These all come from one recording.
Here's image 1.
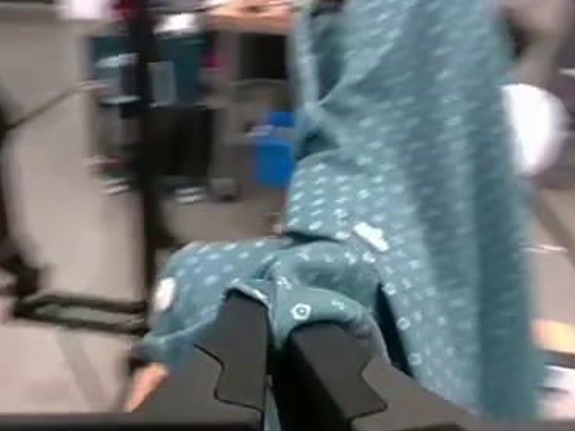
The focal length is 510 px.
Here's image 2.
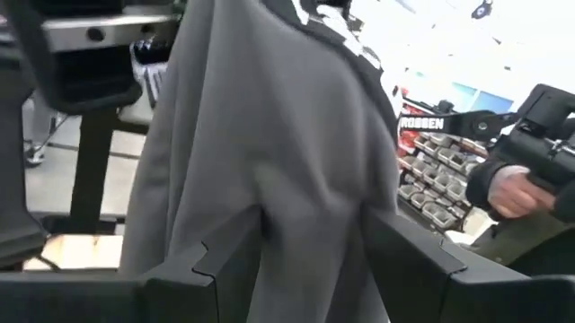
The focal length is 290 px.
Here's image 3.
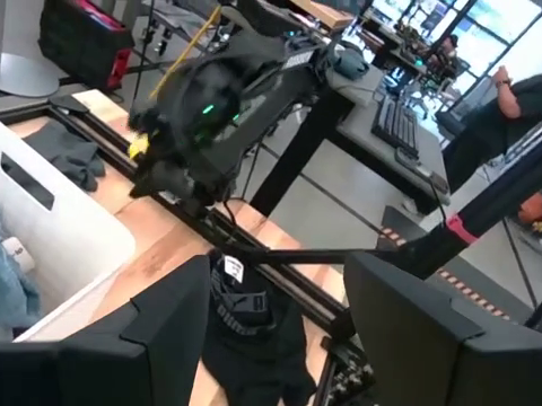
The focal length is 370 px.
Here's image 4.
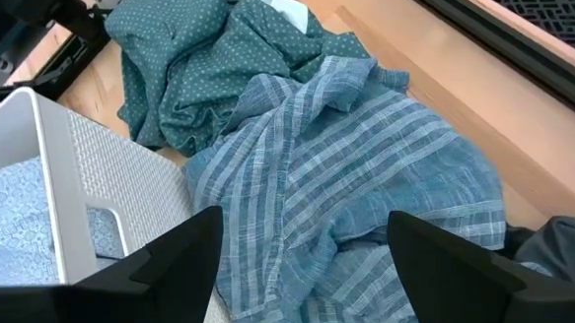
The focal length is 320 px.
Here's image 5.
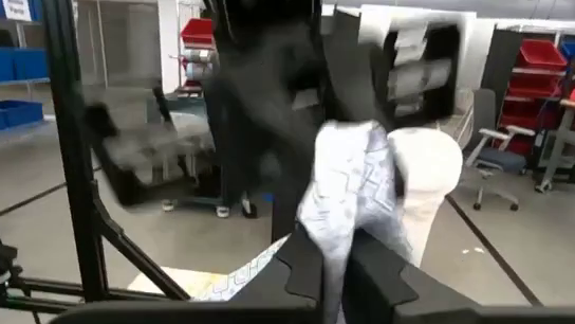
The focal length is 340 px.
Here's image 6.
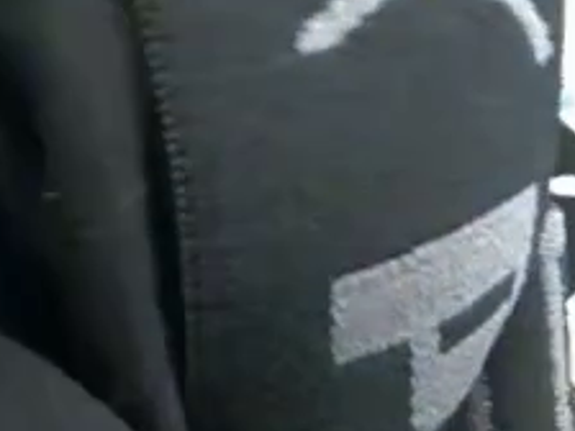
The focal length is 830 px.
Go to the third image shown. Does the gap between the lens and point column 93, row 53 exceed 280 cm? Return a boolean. false
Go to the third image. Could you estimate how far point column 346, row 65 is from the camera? 101 cm
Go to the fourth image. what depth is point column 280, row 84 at 32 cm
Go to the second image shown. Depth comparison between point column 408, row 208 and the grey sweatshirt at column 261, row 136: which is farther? point column 408, row 208
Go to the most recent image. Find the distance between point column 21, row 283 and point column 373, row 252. 3 cm
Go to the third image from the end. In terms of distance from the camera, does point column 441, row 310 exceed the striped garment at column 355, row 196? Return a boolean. false
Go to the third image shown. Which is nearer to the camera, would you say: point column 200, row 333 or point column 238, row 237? point column 200, row 333
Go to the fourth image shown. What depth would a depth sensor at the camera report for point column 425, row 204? 25 cm
